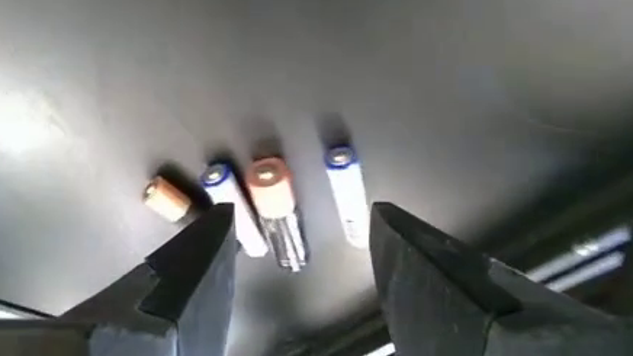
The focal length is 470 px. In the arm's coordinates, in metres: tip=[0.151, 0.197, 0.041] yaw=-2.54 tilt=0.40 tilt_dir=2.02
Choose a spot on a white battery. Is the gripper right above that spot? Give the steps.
White battery: pixel (218, 182)
Spot straight below the gripper: (296, 106)
Gap right in the picture ~ -0.024 m
Gap up in the picture ~ -0.025 m
Picture right, in the arm's axes = (cos(yaw), sin(yaw)) = (cos(-2.54), sin(-2.54)) = (-0.824, -0.566)
Picture up, in the arm's axes = (-sin(yaw), cos(yaw)) = (0.566, -0.824)
Move = gap right * picture right + gap up * picture up = -0.024 * (-0.824, -0.566) + (-0.025) * (0.566, -0.824) = (0.006, 0.034) m
New position = tip + move = (0.151, 0.197) + (0.006, 0.034) = (0.157, 0.231) m
Distance to move = sqrt(0.006**2 + 0.034**2) = 0.035 m
Lined up (within 0.02 m)? 0.035 >= 0.02, so no
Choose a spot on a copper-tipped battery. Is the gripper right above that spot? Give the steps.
Copper-tipped battery: pixel (267, 176)
Spot straight below the gripper: (296, 106)
Gap right in the picture ~ -0.008 m
Gap up in the picture ~ -0.024 m
Picture right, in the arm's axes = (cos(yaw), sin(yaw)) = (cos(-2.54), sin(-2.54)) = (-0.824, -0.566)
Picture up, in the arm's axes = (-sin(yaw), cos(yaw)) = (0.566, -0.824)
Move = gap right * picture right + gap up * picture up = -0.008 * (-0.824, -0.566) + (-0.024) * (0.566, -0.824) = (-0.007, 0.024) m
New position = tip + move = (0.151, 0.197) + (-0.007, 0.024) = (0.144, 0.221) m
Distance to move = sqrt((-0.007)**2 + 0.024**2) = 0.025 m
Lined up (within 0.02 m)? 0.025 >= 0.02, so no
